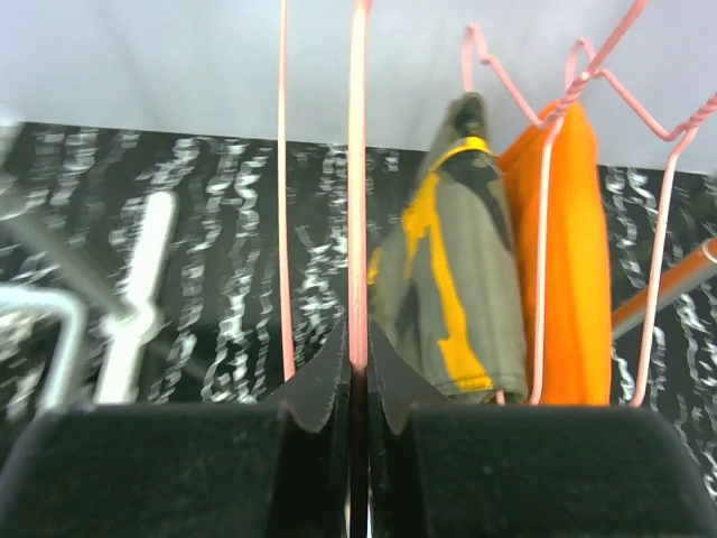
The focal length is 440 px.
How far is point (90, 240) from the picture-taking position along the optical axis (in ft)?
1.96

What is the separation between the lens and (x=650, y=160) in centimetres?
68.1

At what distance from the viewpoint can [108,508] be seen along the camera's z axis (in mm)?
29

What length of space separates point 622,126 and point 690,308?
271 millimetres

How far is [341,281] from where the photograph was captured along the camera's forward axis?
586 mm

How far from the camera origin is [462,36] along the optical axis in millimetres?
515

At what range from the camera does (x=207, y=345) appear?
0.54 meters

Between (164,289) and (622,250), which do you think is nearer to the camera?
(164,289)

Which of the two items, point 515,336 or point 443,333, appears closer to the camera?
point 515,336

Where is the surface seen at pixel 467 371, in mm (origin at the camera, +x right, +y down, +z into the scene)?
(73, 68, 304)

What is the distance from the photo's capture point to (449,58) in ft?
1.78

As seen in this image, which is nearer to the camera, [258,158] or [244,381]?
[244,381]

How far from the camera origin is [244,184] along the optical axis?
64.9 cm

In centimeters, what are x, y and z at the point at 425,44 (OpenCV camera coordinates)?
(7.5, -27.7, 52.6)

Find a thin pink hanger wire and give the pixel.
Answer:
(359, 168)

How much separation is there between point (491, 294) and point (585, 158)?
0.486 ft

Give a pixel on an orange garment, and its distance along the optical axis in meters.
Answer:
(566, 246), 0.326 meters

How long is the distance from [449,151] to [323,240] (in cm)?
28.2

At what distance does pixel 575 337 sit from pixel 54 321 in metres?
0.48
